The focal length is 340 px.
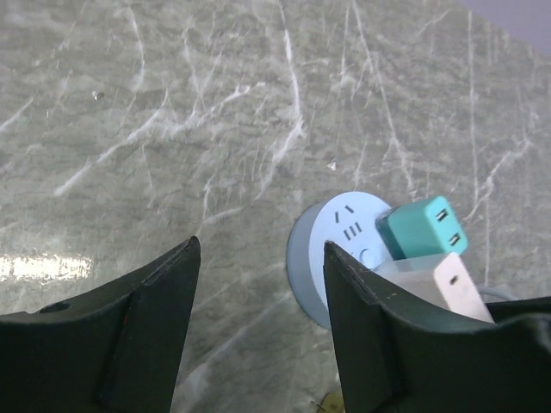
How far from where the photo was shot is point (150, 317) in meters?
0.09

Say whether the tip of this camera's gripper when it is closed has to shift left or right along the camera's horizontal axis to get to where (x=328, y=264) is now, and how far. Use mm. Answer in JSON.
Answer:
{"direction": "right", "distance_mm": 28}

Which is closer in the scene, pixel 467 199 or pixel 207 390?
pixel 207 390

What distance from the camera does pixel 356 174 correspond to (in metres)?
0.29

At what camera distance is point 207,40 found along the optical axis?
254 mm

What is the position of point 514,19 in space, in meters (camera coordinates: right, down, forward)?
(0.364, -0.287, 0.506)

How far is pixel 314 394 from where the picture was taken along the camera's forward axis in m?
0.22

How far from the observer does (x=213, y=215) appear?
8.73 inches

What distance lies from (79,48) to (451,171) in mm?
353

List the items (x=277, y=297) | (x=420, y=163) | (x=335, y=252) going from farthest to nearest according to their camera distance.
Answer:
(x=420, y=163) > (x=277, y=297) > (x=335, y=252)

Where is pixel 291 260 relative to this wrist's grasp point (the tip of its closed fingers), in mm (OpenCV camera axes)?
(18, 18, 83)

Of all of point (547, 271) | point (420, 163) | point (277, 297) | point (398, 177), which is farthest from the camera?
point (547, 271)

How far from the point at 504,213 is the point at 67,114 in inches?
17.42

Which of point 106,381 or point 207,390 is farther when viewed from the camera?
point 207,390

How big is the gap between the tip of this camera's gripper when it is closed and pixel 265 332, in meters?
0.09

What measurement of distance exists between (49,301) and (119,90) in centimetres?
13.1

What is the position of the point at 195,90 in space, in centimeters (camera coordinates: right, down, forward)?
(-5.6, -8.4, 23.9)

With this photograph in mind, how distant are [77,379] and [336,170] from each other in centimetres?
24.7

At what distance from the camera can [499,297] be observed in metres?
0.34

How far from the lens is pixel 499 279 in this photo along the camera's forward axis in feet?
1.17

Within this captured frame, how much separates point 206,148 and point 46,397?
191 millimetres

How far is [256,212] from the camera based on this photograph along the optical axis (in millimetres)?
238

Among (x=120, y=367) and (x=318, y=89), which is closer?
(x=120, y=367)

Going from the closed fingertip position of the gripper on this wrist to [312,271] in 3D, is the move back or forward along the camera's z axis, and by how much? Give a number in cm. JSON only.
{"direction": "forward", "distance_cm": 6.4}

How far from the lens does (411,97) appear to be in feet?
1.18

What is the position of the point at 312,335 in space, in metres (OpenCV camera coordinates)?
(0.027, 0.088, 0.235)

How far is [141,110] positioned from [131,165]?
0.04m
